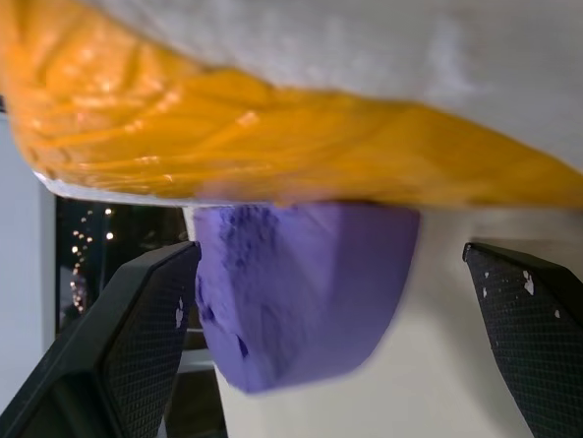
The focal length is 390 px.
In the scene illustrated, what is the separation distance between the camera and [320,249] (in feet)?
0.29

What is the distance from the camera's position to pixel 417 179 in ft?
0.24

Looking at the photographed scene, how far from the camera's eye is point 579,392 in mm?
61

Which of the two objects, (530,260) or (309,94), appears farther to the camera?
(530,260)

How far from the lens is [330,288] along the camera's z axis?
0.09m

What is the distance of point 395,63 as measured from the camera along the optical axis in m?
0.04

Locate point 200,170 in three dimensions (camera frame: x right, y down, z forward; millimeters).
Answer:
(-16, -8, 68)

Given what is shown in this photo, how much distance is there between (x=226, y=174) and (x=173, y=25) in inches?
1.14

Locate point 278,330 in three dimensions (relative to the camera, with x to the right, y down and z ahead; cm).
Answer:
(-0.3, 2.9, 10.1)

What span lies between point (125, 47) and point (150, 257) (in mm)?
46

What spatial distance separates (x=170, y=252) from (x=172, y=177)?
0.02 metres

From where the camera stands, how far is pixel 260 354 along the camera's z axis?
11.2cm

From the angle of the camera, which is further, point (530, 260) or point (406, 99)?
point (530, 260)

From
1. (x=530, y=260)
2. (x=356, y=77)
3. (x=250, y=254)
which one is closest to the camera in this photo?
(x=356, y=77)

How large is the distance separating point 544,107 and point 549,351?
44 millimetres

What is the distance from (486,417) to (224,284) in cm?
7.9

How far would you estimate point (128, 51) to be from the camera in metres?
0.05

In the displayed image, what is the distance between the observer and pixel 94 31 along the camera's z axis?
0.05 metres

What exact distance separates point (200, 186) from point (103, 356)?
1.36 inches

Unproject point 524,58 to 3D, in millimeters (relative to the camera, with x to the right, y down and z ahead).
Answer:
(27, -19, 45)

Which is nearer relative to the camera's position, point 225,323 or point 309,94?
point 309,94

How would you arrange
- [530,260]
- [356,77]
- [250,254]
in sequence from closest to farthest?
[356,77] < [530,260] < [250,254]

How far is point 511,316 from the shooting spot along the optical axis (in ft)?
0.26
